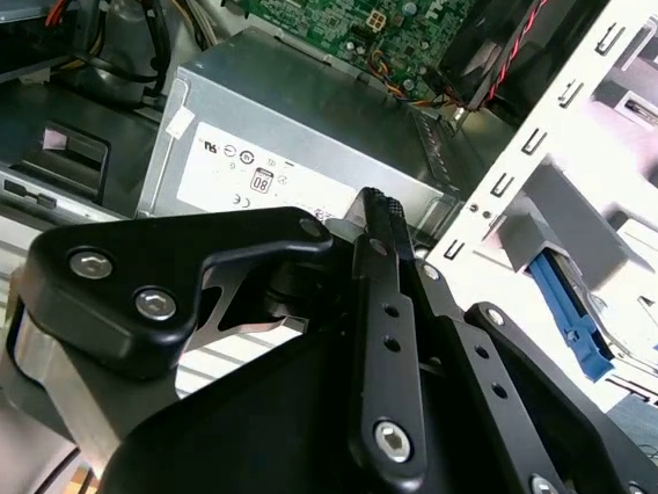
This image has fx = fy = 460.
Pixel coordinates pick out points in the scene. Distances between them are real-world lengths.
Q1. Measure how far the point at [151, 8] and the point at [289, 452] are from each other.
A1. Roughly 326mm in a straight line.

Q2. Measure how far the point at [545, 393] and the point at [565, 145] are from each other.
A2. Roughly 314mm in a straight line.

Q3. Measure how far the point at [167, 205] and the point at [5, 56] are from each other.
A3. Roughly 142mm in a straight line.

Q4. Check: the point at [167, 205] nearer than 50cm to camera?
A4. yep

